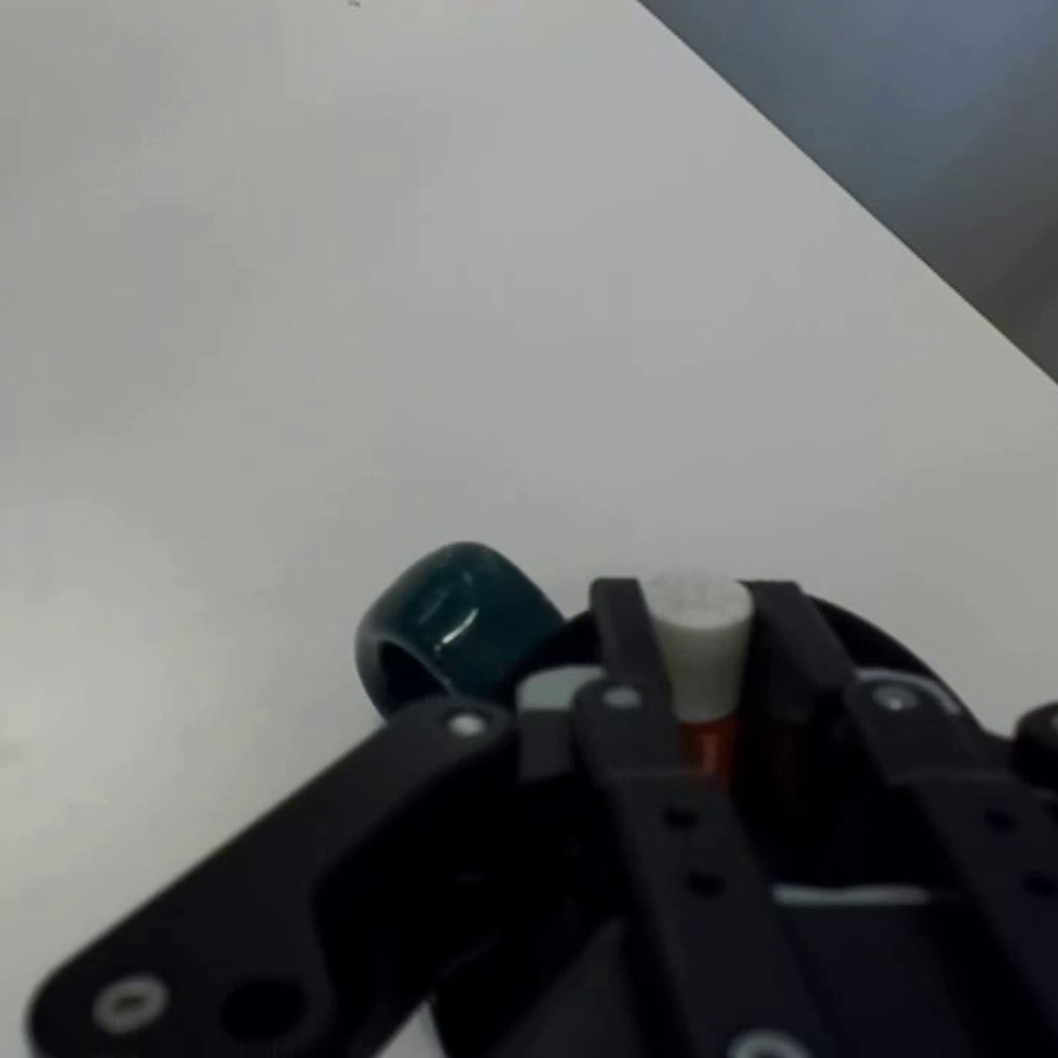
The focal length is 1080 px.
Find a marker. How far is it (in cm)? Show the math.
Position in the image: (697, 600)
Opposite edges: (692, 573), (734, 743)
Size in the image = sqrt((734 - 692)^2 + (743 - 573)^2) = 175 px
Physical size: about 2.8 cm
Depth = focal length * physical size / size in the image = 1080 * 2.8 / 175 = 17.3 cm
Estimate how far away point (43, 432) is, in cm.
27.4
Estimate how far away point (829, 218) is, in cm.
34.1
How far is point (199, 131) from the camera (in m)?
0.316
